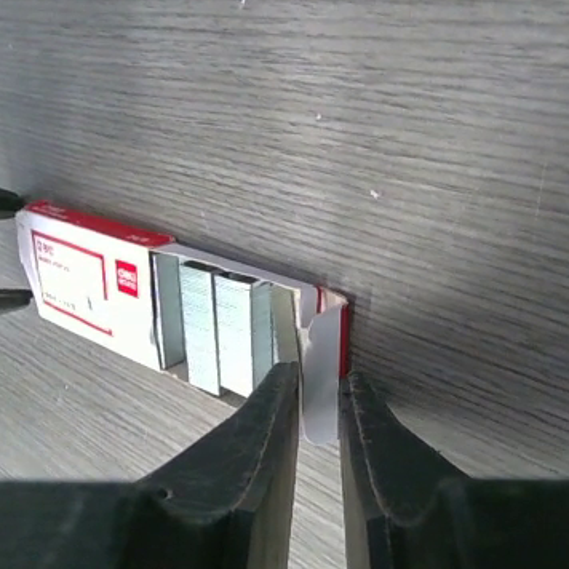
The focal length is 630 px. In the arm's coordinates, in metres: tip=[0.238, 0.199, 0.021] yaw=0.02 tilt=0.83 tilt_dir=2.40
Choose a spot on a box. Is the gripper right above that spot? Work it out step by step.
Box: at (107, 280)
Where the gripper would land: (320, 377)
Error right in the picture ≈ -0.074 m
Error up in the picture ≈ 0.011 m
Picture right, in the arm's axes = (cos(yaw), sin(yaw)) = (cos(0.02), sin(0.02)) = (1.000, 0.020)
Picture up, in the arm's axes = (-sin(yaw), cos(yaw)) = (-0.020, 1.000)
Move = error right × picture right + error up × picture up = -0.074 × (1.000, 0.020) + 0.011 × (-0.020, 1.000) = (-0.074, 0.010) m
Target = tip + move = (0.238, 0.199) + (-0.074, 0.010) = (0.164, 0.209) m
Length of the move = √((-0.074)² + 0.010²) = 0.075 m
Lined up (within 0.02 m)? 0.075 ≥ 0.02, so no
